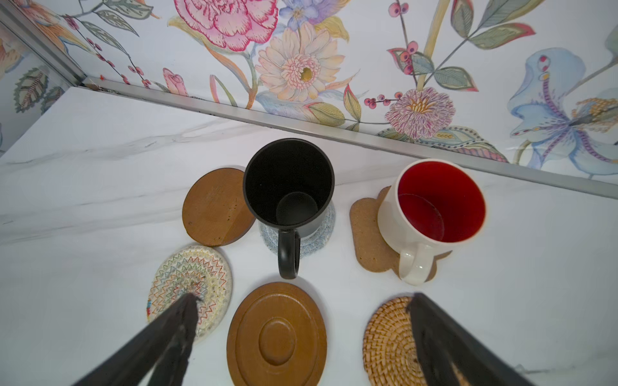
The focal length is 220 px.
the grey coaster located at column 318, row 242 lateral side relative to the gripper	right
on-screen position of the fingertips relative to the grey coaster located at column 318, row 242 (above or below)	below
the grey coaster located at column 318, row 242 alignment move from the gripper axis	right by 2 cm, down by 10 cm
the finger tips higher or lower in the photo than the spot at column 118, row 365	higher
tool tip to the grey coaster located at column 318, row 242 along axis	16 cm
